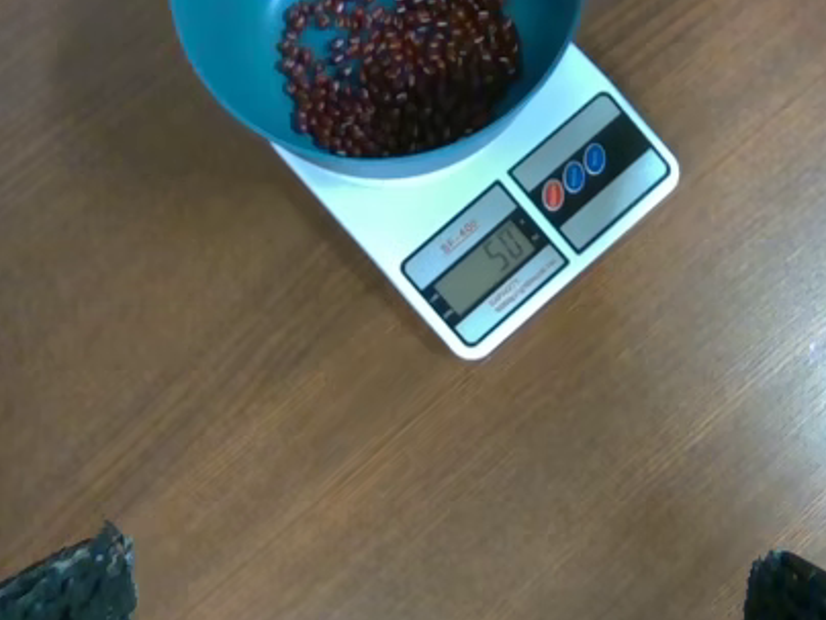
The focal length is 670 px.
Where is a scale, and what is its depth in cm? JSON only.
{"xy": [483, 232], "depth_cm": 33.5}
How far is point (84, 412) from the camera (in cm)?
34.7
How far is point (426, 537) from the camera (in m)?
0.34
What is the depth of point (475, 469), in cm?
34.1
